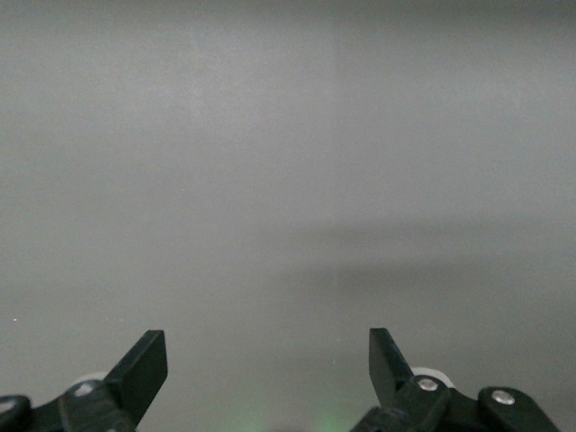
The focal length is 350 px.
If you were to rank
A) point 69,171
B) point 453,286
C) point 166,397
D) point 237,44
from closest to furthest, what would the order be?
1. point 237,44
2. point 69,171
3. point 453,286
4. point 166,397

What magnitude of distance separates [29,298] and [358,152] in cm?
61.9

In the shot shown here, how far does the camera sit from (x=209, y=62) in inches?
20.77

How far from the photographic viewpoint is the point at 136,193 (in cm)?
56.9

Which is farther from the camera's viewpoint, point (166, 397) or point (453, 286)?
point (166, 397)

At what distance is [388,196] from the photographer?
0.573 meters

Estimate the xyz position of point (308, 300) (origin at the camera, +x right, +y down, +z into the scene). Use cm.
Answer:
(3.0, 14.0, 61.0)

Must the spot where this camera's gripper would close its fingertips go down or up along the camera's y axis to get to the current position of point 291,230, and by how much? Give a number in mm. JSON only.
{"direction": "up", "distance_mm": 44}

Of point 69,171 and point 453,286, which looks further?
point 453,286

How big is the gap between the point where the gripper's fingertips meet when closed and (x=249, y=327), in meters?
0.477

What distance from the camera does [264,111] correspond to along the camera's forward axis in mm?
543

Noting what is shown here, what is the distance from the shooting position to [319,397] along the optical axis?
0.651m

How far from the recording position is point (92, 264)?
1.945ft

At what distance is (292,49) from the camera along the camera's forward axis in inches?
20.68

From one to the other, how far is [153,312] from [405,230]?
18.09 inches

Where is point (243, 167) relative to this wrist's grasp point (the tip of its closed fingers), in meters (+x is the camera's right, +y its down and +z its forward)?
(-0.066, -0.146, 0.397)

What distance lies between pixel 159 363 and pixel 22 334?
2.144ft

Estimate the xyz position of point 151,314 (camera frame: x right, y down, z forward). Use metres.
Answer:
(-0.246, 0.167, 0.613)

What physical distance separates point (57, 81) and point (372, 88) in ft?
1.591

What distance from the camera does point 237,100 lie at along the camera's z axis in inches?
21.25

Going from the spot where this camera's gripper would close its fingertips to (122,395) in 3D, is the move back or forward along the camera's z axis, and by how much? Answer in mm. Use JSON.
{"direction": "back", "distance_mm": 49}

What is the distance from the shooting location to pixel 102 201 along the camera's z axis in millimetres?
570

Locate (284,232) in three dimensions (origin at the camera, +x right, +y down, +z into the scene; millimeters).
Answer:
(-10, 21, 584)

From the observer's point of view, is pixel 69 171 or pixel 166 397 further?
pixel 166 397

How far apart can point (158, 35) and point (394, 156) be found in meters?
0.406

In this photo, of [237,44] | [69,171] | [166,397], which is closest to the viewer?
[237,44]

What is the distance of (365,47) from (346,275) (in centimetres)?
36.6
